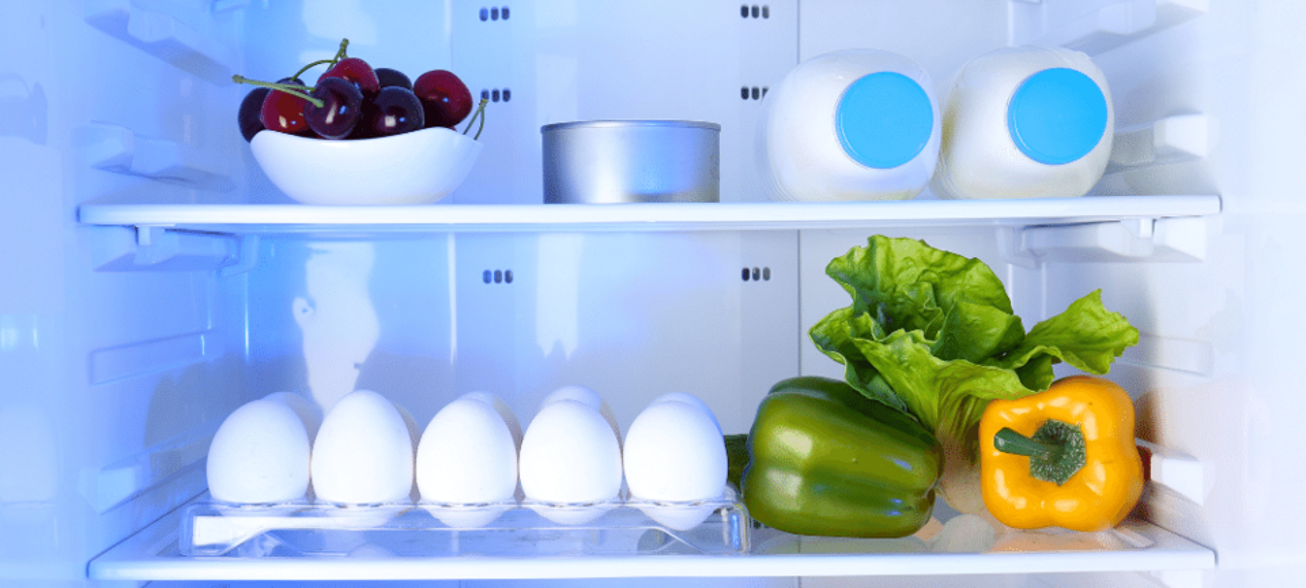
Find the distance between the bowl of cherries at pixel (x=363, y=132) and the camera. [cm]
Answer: Approximately 63.2 centimetres
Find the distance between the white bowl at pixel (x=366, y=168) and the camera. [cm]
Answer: Approximately 62.6 centimetres
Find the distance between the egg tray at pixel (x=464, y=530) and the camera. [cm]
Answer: Approximately 63.2 centimetres
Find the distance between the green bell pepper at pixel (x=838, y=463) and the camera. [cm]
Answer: Approximately 66.6 centimetres
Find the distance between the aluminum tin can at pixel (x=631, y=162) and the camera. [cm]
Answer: Approximately 64.3 centimetres
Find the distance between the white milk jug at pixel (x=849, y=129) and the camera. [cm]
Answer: Approximately 62.6 centimetres
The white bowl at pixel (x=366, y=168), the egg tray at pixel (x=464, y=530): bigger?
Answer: The egg tray
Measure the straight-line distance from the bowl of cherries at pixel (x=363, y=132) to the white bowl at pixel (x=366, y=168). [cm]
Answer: Approximately 1.8 centimetres
